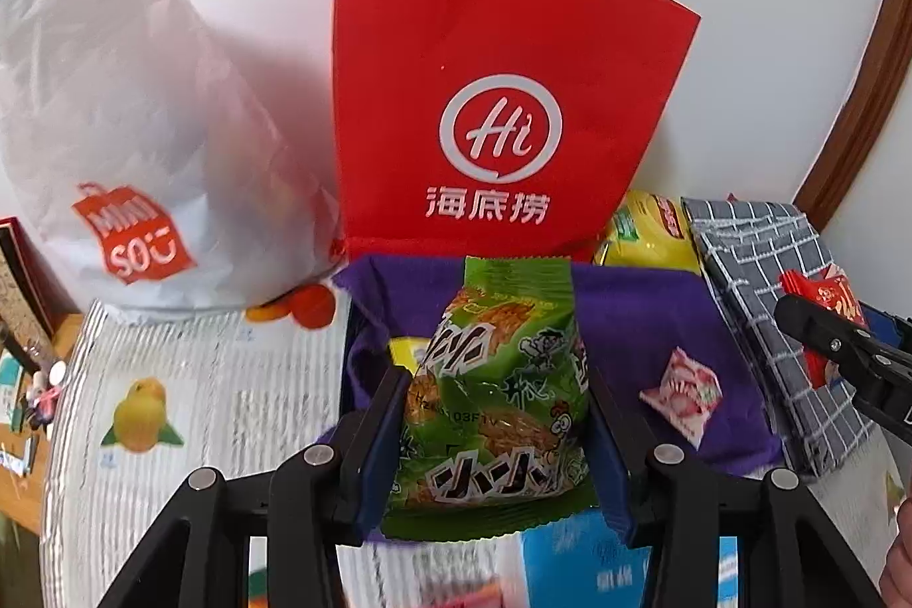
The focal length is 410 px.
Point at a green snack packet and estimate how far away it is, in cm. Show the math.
Position in the image: (497, 393)
Edge pixels: (406, 399), (587, 399)
Size in pixels = 587 − 406 = 181 px
Physical size ≈ 4.4 cm
Distance = focal length × physical size ÷ size in pixels = 410 × 4.4 ÷ 181 = 10.0 cm
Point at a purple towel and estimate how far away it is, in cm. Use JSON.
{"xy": [633, 313], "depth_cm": 37.4}
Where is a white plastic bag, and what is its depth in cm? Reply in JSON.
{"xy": [154, 175], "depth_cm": 17.1}
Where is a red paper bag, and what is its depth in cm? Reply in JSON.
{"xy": [500, 88], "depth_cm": 24.2}
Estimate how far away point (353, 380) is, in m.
0.24
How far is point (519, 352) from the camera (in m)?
0.10
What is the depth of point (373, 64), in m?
0.21
